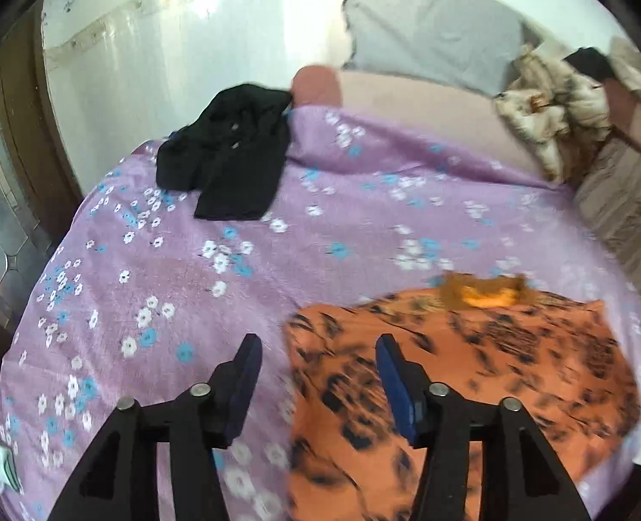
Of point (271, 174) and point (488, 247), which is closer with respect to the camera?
point (488, 247)

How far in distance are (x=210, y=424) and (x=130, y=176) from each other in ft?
2.099

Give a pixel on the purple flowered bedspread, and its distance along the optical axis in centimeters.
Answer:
[189, 299], 28.0 centimeters

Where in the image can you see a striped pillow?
(617, 204)

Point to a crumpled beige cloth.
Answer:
(552, 110)

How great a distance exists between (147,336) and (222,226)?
19.2cm

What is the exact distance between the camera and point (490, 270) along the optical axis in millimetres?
324

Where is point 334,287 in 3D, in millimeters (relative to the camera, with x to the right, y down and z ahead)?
(16, 31, 299)

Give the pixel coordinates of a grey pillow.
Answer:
(428,29)

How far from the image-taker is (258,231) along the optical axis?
36.3 centimetres

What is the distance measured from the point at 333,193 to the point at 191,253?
244 mm

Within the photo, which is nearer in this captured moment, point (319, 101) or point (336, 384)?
point (336, 384)

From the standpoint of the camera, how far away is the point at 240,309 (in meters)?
0.273

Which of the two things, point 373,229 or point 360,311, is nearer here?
point 360,311

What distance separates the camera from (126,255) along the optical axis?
331 mm

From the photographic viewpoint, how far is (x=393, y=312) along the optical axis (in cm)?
24.8

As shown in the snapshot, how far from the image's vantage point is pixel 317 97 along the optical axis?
18.63 inches

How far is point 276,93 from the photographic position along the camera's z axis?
0.481 m

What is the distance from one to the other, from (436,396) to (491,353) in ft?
0.678

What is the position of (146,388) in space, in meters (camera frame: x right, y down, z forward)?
(-0.176, 0.127, 0.197)

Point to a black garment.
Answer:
[228,148]

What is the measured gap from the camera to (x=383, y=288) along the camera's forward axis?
0.299 metres
